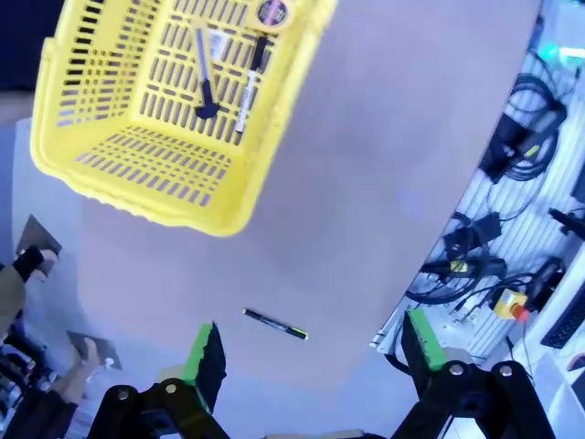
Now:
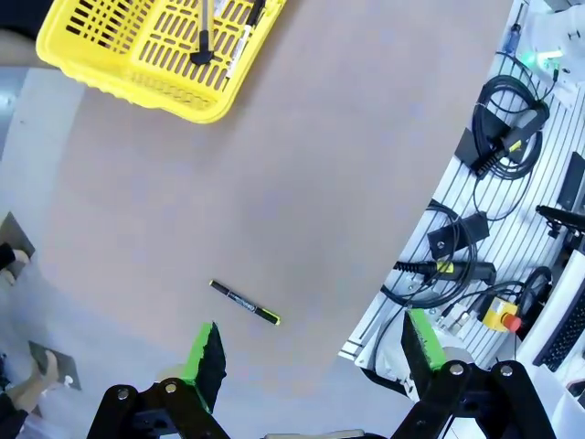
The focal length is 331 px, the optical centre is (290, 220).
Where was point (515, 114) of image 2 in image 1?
[532, 114]
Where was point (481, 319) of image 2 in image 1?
[492, 308]
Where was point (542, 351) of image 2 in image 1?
[550, 332]
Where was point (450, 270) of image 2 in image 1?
[463, 269]
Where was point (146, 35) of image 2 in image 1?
[142, 86]
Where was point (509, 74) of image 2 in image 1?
[530, 72]
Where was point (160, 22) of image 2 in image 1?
[154, 69]
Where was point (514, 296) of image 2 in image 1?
[524, 286]
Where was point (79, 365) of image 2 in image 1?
[118, 348]
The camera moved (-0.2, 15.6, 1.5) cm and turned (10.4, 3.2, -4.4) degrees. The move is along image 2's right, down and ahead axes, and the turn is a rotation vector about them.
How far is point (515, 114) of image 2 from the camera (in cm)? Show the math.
In image 1: (532, 114)
Lens distortion: too large to triangulate
Estimated depth ≈ 60.7 cm
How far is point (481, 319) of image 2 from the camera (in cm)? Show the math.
In image 1: (492, 308)
Lens distortion: too large to triangulate
Estimated depth ≈ 67.9 cm
